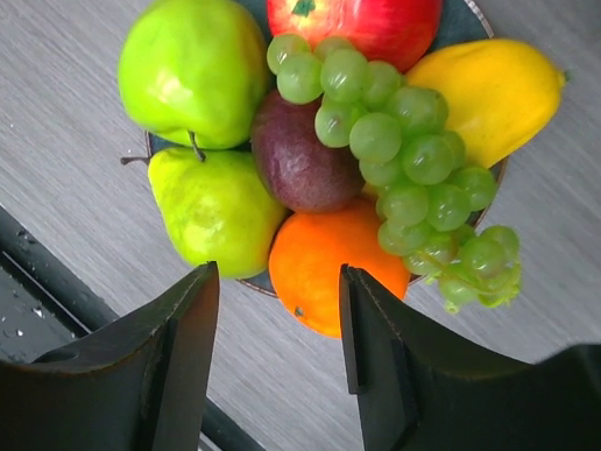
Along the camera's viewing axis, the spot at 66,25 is 30 cm out.
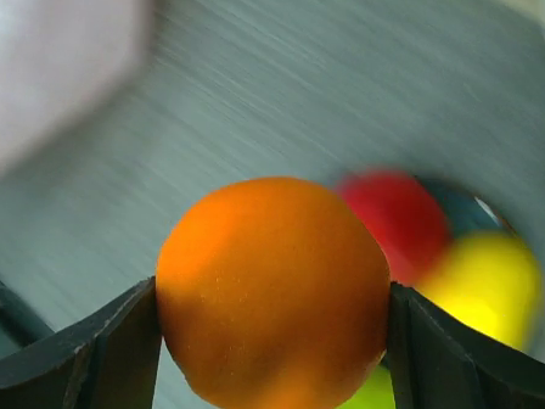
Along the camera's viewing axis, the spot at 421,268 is 26 cm out.
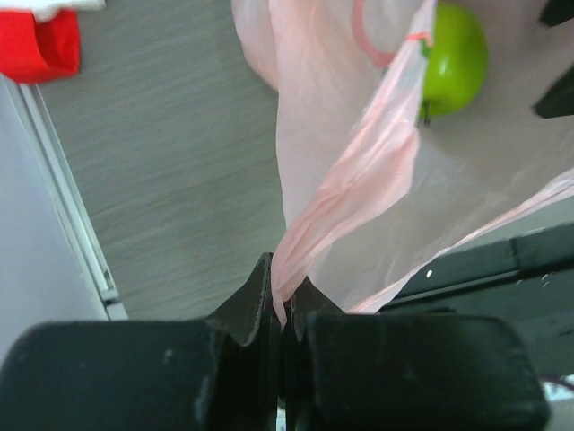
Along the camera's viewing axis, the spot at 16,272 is 36 cm out.
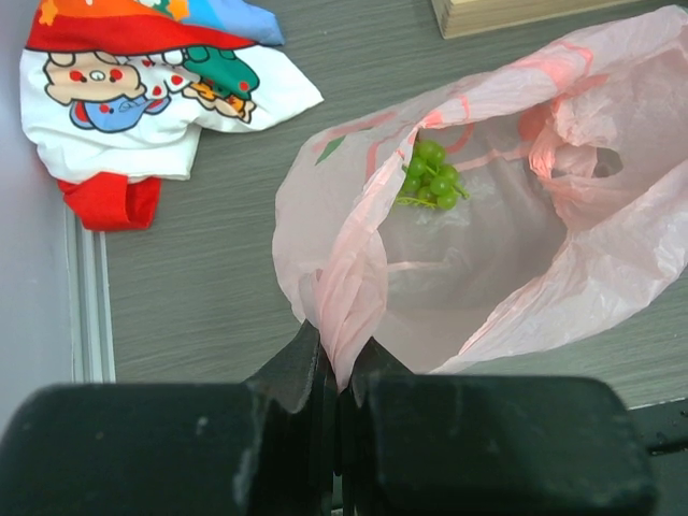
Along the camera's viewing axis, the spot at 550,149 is 40 cm out.
